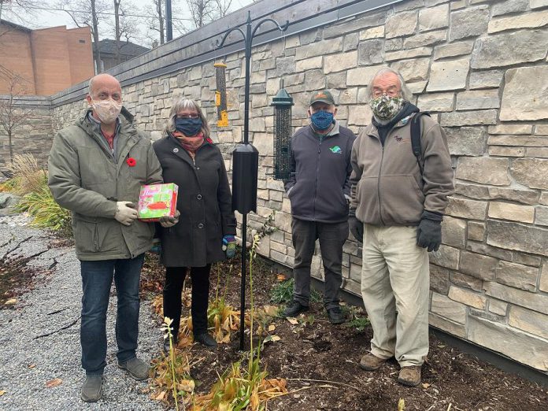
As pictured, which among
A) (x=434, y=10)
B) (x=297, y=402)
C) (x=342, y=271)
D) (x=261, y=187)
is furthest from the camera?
(x=261, y=187)

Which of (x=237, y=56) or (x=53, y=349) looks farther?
(x=237, y=56)

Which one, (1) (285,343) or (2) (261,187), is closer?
(1) (285,343)

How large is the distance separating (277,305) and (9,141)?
15283 millimetres

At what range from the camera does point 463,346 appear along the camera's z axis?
3.10 meters

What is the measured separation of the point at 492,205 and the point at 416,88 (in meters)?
1.12

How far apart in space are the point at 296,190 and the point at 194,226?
1119mm

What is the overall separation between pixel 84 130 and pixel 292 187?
1847 mm

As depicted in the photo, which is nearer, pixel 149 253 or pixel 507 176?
pixel 507 176

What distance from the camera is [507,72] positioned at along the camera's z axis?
8.70 feet

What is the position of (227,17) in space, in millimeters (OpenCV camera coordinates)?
(-664, -2662, 5551)

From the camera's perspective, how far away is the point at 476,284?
9.68ft

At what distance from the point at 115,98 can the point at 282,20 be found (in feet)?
8.74

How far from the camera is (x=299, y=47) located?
173 inches

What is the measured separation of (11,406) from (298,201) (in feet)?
8.56

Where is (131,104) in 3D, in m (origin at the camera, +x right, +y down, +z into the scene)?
(-3.32, -2.35, 9.09)

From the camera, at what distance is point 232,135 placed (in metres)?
5.81

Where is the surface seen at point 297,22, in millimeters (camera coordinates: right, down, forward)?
(256, -2018, 4316)

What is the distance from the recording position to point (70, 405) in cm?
261

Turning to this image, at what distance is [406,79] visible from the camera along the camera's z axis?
3293mm

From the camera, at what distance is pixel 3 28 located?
838 inches

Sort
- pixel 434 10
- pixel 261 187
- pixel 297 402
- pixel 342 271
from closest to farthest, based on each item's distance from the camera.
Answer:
pixel 297 402 < pixel 434 10 < pixel 342 271 < pixel 261 187

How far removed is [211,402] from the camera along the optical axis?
2.45 m
